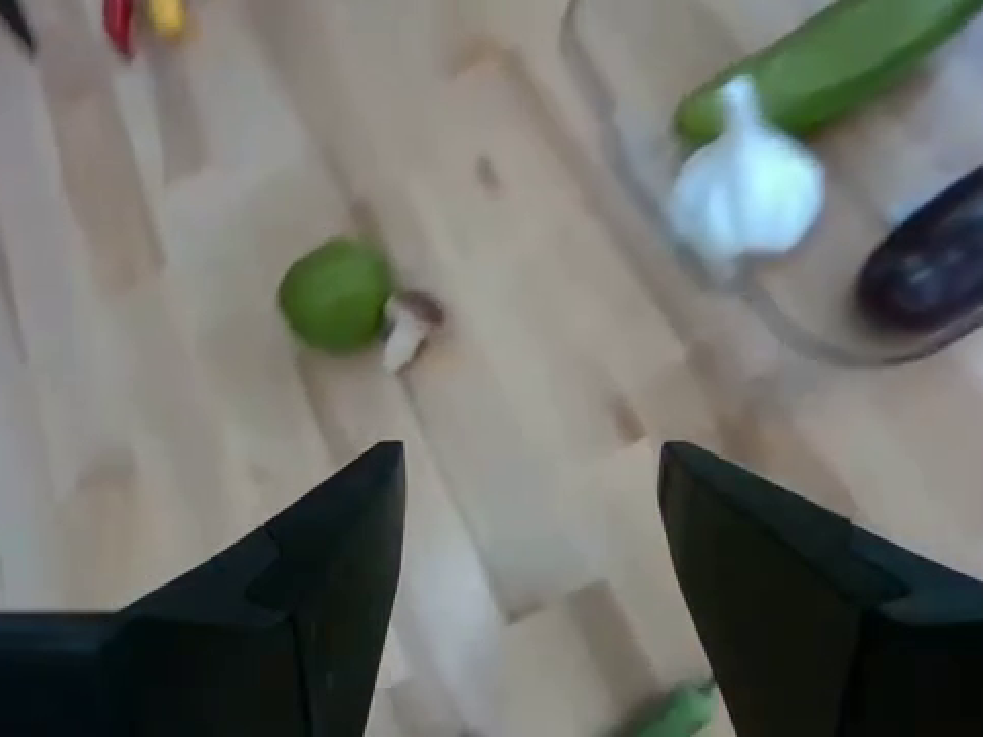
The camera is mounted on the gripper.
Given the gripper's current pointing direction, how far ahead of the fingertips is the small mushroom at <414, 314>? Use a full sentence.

Along the gripper's pointing direction, the small mushroom at <414, 314> lies ahead of the fingertips by 7.4 in.

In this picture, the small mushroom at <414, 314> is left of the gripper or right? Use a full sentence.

To bring the tool in line with the small mushroom at <414, 314>, nudge it left.

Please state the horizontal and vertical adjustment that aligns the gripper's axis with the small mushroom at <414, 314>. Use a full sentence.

In the gripper frame, pointing the fingers straight at the small mushroom at <414, 314> calls for a shift of 1.7 in to the left and 1.0 in down.

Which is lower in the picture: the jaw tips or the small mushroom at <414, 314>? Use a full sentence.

The jaw tips are lower in the picture.

